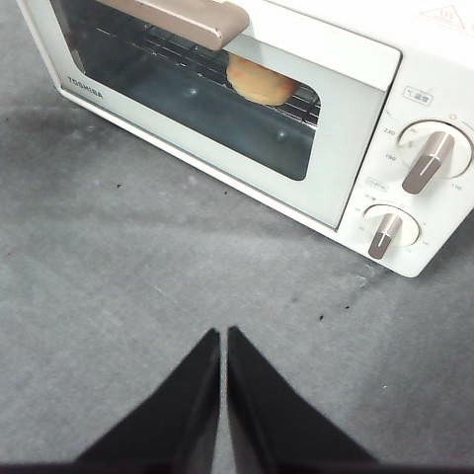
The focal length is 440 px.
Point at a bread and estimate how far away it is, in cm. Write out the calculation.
Pixel: (254, 81)
Edges: (226, 70), (289, 97)
Apparent size = √((289 - 226)² + (97 - 70)²) = 69 px
Physical size ≈ 5.0 cm
Distance = focal length · physical size / apparent size = 440 · 5.0 / 69 = 31.9 cm
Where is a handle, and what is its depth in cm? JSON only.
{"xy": [209, 24], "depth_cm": 22.1}
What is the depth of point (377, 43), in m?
0.20
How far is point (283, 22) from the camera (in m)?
0.22
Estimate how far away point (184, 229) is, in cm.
38.7
